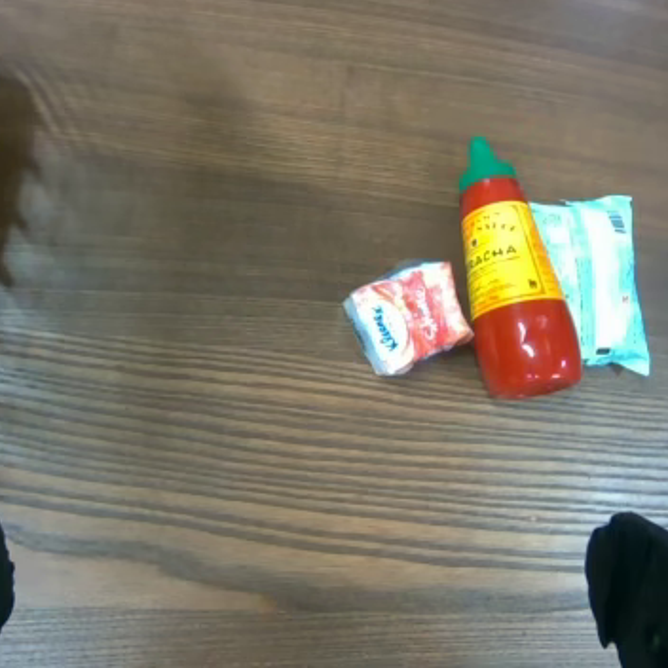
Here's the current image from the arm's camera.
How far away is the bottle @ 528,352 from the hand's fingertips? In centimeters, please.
The fingertips are 29.4 centimeters from the bottle @ 528,352.

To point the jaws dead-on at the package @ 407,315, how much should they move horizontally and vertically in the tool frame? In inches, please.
The sideways and vertical offset from the gripper's axis to the package @ 407,315 is 2.4 inches right and 3.4 inches down.

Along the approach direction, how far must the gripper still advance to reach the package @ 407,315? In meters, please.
0.270 meters.

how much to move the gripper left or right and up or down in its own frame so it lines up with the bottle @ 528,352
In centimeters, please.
The in-plane displacement from the gripper axis to the bottle @ 528,352 amounts to 12.9 centimeters right and 9.8 centimeters down.

